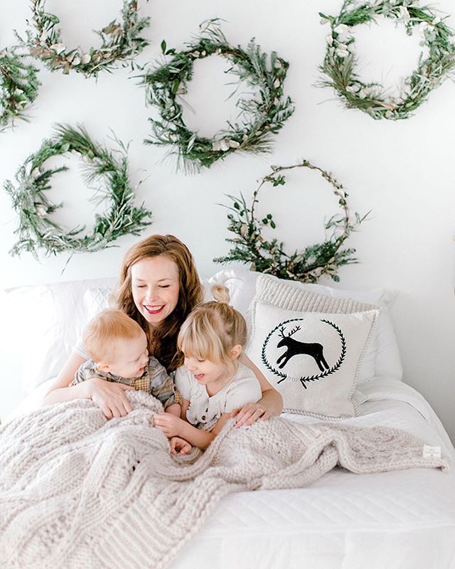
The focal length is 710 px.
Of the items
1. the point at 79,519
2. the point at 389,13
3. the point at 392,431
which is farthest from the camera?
the point at 389,13

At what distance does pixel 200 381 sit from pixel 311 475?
0.41 meters

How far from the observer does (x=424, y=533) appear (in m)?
1.49

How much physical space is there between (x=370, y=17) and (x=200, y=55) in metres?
0.66

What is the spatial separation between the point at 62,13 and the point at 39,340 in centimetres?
127

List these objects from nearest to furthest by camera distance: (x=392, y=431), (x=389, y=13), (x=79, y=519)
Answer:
(x=79, y=519)
(x=392, y=431)
(x=389, y=13)

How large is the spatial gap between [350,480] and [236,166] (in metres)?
1.53

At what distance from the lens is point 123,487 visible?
4.97 feet

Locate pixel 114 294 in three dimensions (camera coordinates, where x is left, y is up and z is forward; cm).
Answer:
(35, -3, 220)

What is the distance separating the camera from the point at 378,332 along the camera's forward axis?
2.72m

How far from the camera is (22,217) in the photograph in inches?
112

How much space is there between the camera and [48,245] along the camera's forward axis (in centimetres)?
288

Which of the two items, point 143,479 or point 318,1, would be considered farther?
point 318,1

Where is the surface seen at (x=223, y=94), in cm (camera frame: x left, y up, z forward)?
(2, 75, 280)

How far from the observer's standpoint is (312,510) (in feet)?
4.94

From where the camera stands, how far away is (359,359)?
2406 millimetres

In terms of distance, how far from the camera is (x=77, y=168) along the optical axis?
2.88 metres

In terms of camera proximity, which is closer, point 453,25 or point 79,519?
point 79,519

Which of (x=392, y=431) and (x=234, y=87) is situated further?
(x=234, y=87)

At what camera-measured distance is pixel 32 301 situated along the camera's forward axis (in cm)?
280

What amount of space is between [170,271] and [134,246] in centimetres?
15

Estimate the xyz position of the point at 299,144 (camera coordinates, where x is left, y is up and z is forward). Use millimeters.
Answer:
(-287, 556, 2828)

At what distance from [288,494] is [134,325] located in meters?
0.63
